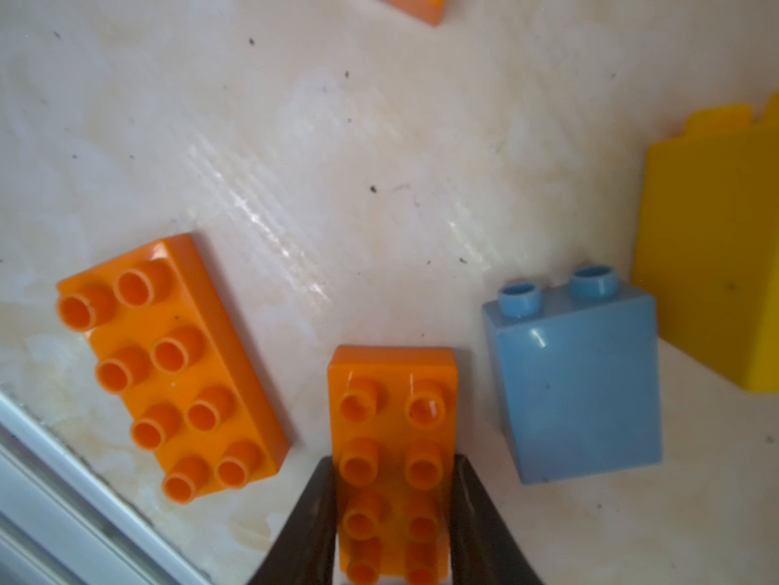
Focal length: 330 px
- Suppose the blue brick located at (573,338) is rotated so it points at the orange brick located at (144,306). Does it then point left or right in the camera's view?
= left
- To widen the gap between the blue brick located at (573,338) and the orange brick located at (144,306) by nudging only the orange brick located at (144,306), which side of the orange brick located at (144,306) do you touch, right or left, in the camera's view?
= right
